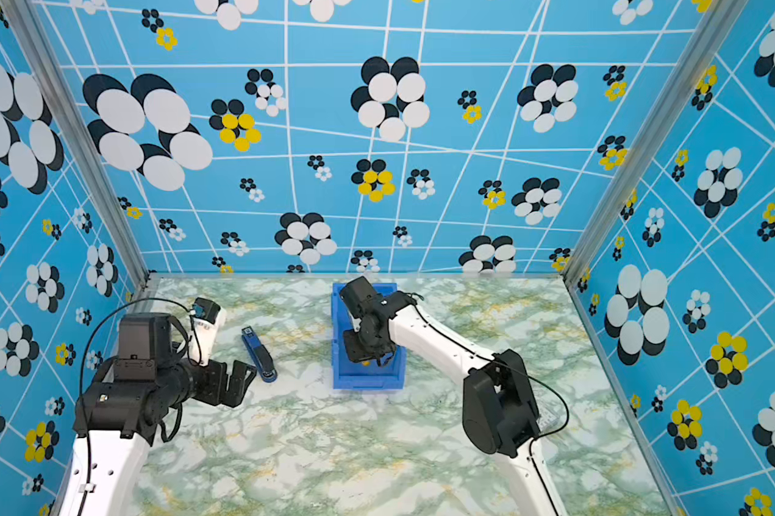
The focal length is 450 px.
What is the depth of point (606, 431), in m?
0.942
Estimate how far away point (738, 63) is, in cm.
75.3
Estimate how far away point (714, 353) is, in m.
0.806
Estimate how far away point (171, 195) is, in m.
1.081
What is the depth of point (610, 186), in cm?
103.8
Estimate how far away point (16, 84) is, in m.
0.777
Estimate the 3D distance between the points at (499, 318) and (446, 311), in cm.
13.2
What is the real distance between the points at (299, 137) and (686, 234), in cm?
78.9
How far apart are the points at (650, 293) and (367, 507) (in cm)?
75.3
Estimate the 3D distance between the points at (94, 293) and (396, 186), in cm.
76.2
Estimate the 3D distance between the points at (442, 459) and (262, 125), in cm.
78.2
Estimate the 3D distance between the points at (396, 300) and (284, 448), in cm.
39.2
